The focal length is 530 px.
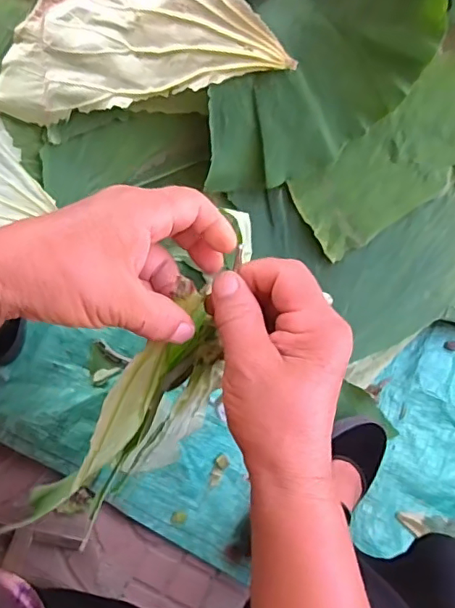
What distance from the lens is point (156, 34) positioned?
677mm

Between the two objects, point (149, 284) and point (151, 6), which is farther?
point (151, 6)

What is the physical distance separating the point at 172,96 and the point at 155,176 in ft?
0.35

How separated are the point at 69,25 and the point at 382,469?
0.74 m

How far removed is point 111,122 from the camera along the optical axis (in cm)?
73.1

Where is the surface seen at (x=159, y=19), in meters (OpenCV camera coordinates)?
(-0.089, -0.362, 0.676)

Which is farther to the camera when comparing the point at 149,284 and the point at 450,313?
the point at 450,313

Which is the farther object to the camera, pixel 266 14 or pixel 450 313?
pixel 450 313

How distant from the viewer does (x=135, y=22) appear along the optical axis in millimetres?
688

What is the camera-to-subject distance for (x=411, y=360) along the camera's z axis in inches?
31.27

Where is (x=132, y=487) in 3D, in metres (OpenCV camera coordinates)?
(-0.129, 0.245, 0.700)

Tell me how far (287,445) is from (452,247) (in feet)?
1.85

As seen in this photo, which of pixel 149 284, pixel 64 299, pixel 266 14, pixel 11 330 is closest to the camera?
pixel 64 299

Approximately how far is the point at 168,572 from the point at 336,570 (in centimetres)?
52.1

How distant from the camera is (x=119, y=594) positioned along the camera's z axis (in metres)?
0.69

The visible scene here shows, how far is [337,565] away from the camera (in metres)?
0.26

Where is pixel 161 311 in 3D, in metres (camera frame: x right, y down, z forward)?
(-0.034, 0.004, 0.265)

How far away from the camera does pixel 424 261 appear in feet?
2.39

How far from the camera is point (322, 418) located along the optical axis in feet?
0.84

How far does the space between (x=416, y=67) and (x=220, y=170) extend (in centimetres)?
24.7

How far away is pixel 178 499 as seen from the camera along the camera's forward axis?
2.332 feet

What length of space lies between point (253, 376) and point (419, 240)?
0.54m

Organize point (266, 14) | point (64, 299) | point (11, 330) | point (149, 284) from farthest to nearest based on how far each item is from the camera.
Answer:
point (11, 330), point (266, 14), point (149, 284), point (64, 299)
